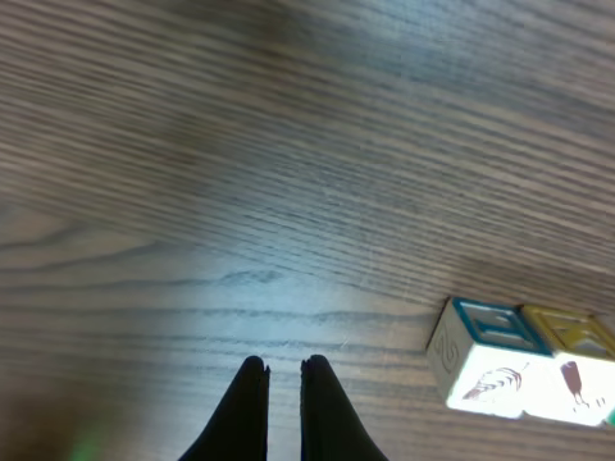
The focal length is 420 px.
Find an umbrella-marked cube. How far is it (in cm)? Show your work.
Position in the image: (487, 347)
Edges: (427, 348), (535, 367)
Apparent size = sqrt((535 - 427)^2 + (367 - 348)^2) = 110 px
Actual size: about 4.1 cm
Distance = focal length * actual size / apparent size = 420 * 4.1 / 110 = 15.7 cm
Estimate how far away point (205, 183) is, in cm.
15.4
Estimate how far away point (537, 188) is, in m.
0.149
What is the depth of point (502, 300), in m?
0.169
